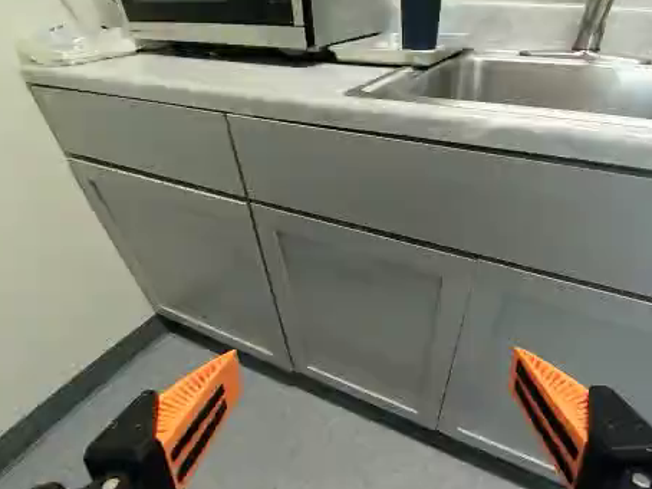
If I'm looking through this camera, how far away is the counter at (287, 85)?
60 centimeters
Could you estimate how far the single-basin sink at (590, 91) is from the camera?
69 centimeters
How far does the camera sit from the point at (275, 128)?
59 centimeters
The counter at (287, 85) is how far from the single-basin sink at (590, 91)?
62 centimeters
